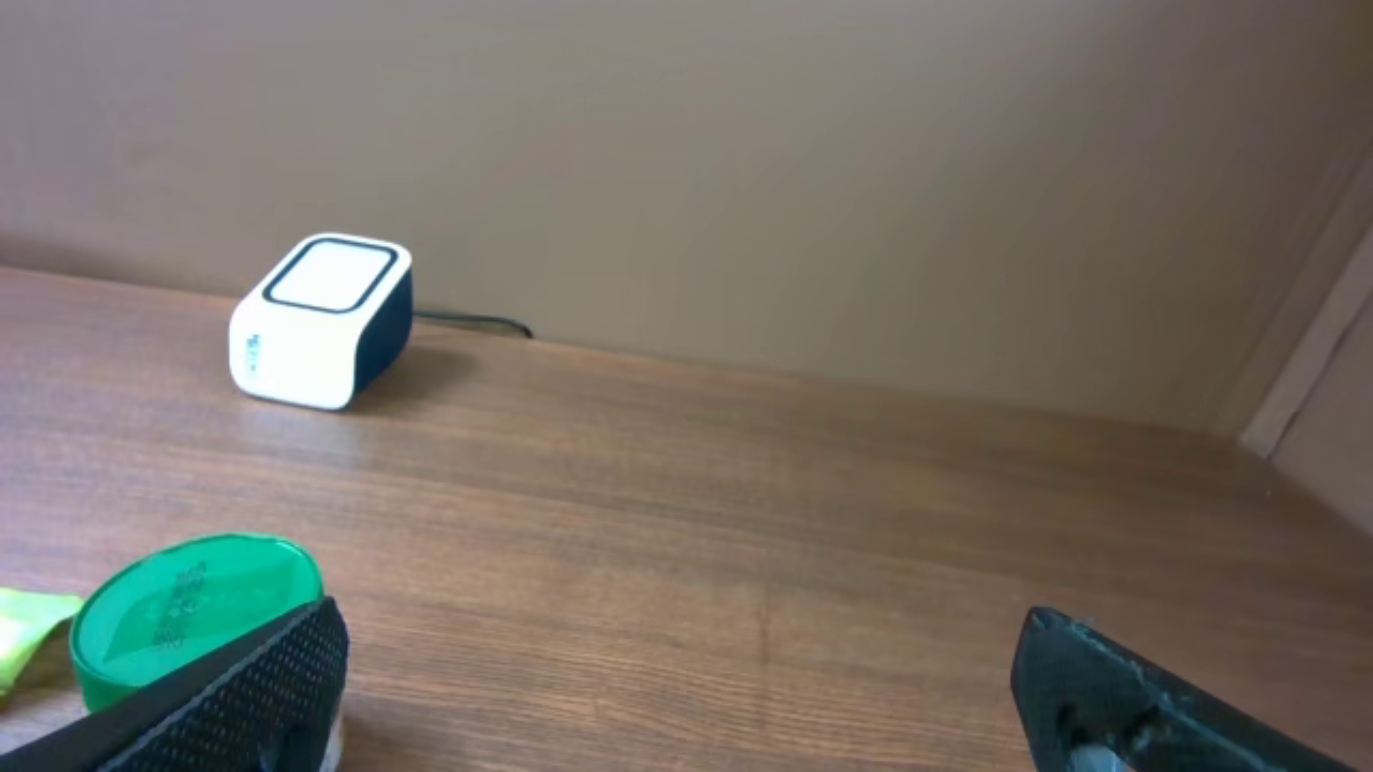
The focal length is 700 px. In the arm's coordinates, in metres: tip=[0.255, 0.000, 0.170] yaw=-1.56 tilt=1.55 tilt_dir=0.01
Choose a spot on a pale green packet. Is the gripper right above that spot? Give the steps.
Pale green packet: at (54, 607)
Spot straight below the gripper: below the image
Offset right in the image ~ -0.232 m
Offset up in the image ~ 0.138 m
Image right, in the arm's axes = (cos(yaw), sin(yaw)) = (cos(-1.56), sin(-1.56)) = (0.011, -1.000)
Image up, in the arm's axes = (-sin(yaw), cos(yaw)) = (1.000, 0.011)
Move = offset right * image right + offset up * image up = -0.232 * (0.011, -1.000) + 0.138 * (1.000, 0.011) = (0.135, 0.234) m
Goal = tip + move = (0.255, 0.000) + (0.135, 0.234) = (0.390, 0.234) m
Distance to move = sqrt(0.135**2 + 0.234**2) = 0.270 m
Lined up (within 0.02 m)? 0.270 >= 0.02, so no
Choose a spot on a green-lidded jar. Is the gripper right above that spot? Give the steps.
Green-lidded jar: at (222, 582)
Spot straight below the gripper: below the image
Offset right in the image ~ -0.135 m
Offset up in the image ~ 0.099 m
Image right, in the arm's axes = (cos(yaw), sin(yaw)) = (cos(-1.56), sin(-1.56)) = (0.011, -1.000)
Image up, in the arm's axes = (-sin(yaw), cos(yaw)) = (1.000, 0.011)
Move = offset right * image right + offset up * image up = -0.135 * (0.011, -1.000) + 0.099 * (1.000, 0.011) = (0.098, 0.136) m
Goal = tip + move = (0.255, 0.000) + (0.098, 0.136) = (0.353, 0.136) m
Distance to move = sqrt(0.098**2 + 0.136**2) = 0.168 m
Lined up (within 0.02 m)? 0.168 >= 0.02, so no
